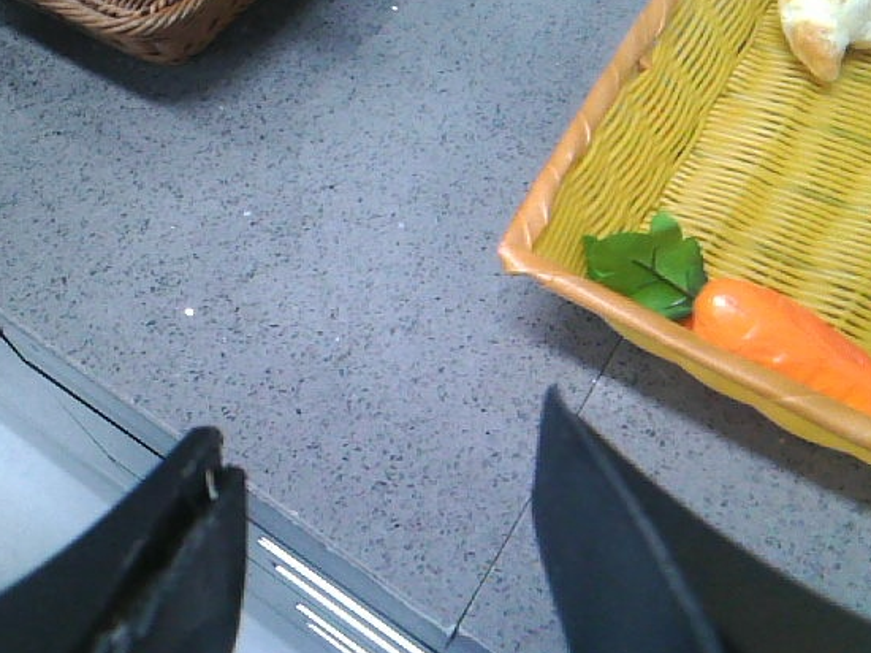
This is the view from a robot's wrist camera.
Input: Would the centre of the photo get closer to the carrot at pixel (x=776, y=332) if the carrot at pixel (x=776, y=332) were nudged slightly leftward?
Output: yes
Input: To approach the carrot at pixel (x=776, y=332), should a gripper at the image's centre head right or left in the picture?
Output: right
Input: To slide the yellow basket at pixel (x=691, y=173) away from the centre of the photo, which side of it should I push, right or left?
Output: left
